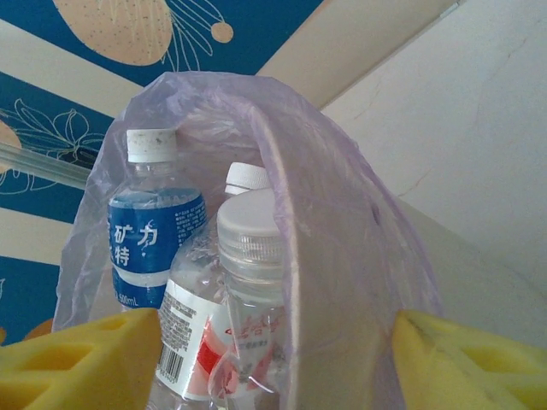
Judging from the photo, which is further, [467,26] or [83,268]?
[467,26]

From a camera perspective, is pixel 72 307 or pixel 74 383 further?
pixel 72 307

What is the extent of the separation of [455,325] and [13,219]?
939mm

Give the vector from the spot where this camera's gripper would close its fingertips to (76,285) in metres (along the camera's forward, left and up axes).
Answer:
(0.175, 0.159, -0.032)

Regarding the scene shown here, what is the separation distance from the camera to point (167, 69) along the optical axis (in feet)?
1.917

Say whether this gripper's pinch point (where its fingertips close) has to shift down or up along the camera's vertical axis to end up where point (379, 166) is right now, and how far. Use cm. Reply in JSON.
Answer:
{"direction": "up", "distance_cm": 8.7}

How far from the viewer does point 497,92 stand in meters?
0.358

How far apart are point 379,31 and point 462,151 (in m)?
0.253

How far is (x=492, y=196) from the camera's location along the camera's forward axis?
332 mm

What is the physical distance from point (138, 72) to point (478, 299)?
23.83 inches

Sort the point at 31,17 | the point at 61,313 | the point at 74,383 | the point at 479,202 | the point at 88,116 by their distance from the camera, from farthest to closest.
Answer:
the point at 88,116 > the point at 31,17 > the point at 479,202 > the point at 61,313 > the point at 74,383

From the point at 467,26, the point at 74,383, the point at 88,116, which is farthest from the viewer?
the point at 88,116

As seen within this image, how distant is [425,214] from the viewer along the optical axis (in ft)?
1.265

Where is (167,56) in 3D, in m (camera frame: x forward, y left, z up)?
(0.560, 0.174, 0.249)

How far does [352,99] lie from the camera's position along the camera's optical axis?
1.821 ft

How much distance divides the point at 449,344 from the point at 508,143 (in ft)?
1.128

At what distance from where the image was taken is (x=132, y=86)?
0.620m

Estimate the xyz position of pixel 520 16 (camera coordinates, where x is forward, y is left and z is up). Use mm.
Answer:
(363, -271, 205)

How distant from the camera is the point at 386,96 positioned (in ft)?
1.616

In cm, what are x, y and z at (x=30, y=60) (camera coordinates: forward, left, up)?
(57.2, 41.6, 24.9)

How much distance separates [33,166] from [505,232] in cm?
95.7

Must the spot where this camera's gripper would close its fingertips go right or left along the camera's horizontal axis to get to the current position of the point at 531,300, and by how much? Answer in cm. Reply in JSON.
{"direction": "right", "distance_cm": 21.8}

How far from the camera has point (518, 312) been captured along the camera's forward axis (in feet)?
0.938

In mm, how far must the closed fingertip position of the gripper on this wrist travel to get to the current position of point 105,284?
231

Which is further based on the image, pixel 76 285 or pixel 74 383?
pixel 76 285

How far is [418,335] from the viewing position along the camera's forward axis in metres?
0.078

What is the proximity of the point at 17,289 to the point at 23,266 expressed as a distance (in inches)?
1.93
